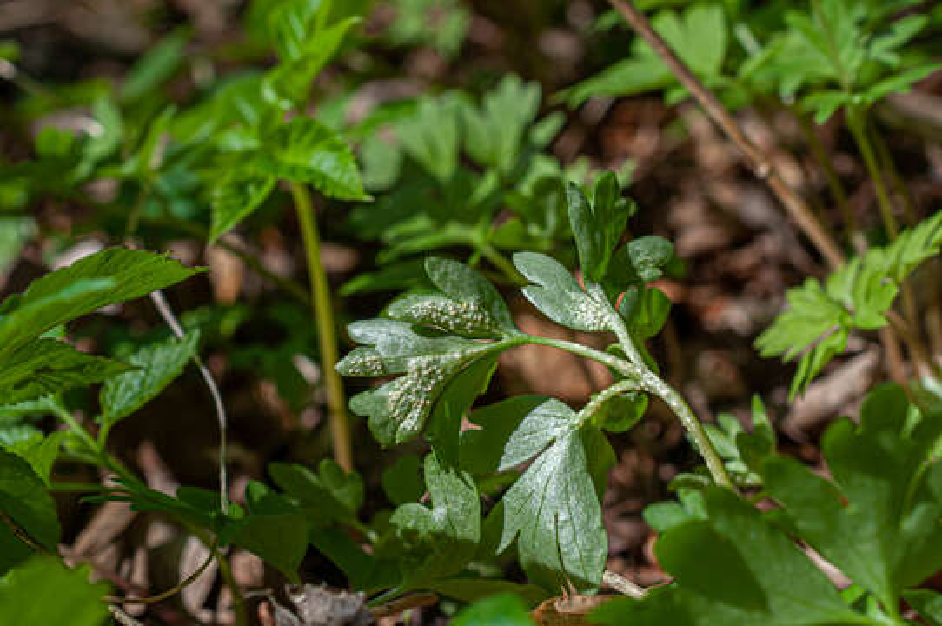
the green plant leaf at (550, 492) length estimate: 1.2 in
physical length of the cluster of small green leaves at (522, 425): 2.8 in
farther from camera (the cluster of small green leaves at (522, 425) vs the green plant stem at (322, 326)): The green plant stem
